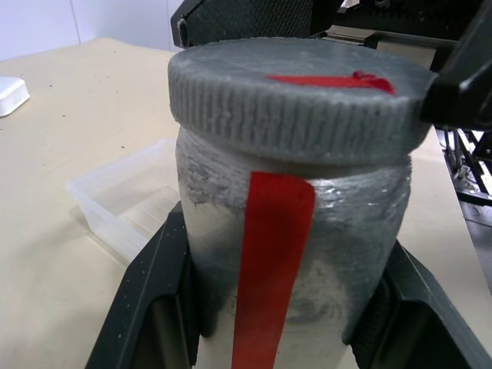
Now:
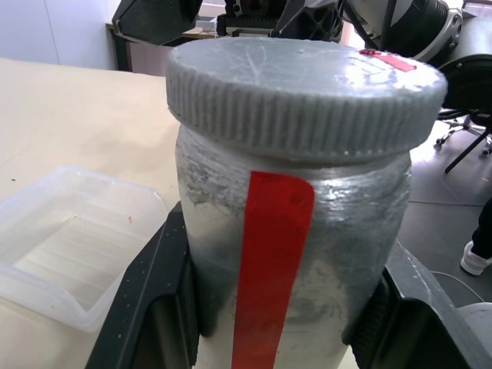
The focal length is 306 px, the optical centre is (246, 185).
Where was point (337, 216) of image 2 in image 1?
moved
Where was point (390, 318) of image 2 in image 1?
on the gripper
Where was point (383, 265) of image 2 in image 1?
on the gripper
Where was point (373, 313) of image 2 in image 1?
on the gripper
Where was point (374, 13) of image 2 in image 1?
out of view
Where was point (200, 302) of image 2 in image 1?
on the gripper
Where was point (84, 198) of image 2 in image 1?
hidden
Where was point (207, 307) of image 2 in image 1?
on the gripper
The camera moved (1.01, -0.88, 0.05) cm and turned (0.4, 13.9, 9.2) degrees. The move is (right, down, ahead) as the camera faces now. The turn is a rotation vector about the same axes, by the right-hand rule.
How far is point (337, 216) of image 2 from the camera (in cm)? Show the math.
Match in image 1: it moved, so can't triangulate
Depth ≈ 5.4 cm
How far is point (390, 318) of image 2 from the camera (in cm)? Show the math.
Match in image 1: it moves with the camera, so can't triangulate
Depth ≈ 6.0 cm
